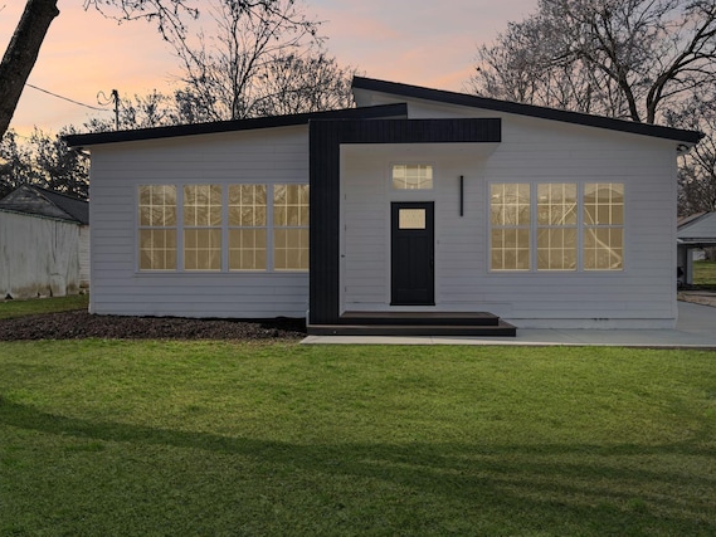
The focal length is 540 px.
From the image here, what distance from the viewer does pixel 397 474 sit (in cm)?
335

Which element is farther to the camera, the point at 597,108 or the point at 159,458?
the point at 597,108

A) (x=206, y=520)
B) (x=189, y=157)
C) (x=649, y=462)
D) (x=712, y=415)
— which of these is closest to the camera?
(x=206, y=520)

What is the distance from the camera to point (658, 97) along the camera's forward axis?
76.2ft

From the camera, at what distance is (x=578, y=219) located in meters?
10.3

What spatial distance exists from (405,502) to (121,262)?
949 centimetres

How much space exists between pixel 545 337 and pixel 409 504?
6703 millimetres

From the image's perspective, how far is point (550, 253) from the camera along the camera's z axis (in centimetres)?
1039

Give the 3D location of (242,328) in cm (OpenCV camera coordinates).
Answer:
(-202, 106, 945)

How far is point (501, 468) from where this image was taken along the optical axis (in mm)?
3462

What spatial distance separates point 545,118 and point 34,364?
917 centimetres

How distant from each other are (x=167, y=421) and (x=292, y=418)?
1.03m

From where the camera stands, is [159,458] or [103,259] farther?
[103,259]

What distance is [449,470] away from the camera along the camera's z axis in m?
3.42

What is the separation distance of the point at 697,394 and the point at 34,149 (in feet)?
152

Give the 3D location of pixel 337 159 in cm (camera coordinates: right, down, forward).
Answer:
(-34, -188, 924)

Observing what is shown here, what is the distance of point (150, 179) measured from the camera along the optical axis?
35.6ft

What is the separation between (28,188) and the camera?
78.0 ft

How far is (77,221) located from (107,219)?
34.8 feet

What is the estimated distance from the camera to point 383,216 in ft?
34.8

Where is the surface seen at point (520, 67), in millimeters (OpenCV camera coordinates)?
(7136, -8845, 23316)

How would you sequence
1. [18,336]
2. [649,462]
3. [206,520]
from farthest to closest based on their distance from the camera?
[18,336] → [649,462] → [206,520]

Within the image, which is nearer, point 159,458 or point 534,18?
point 159,458
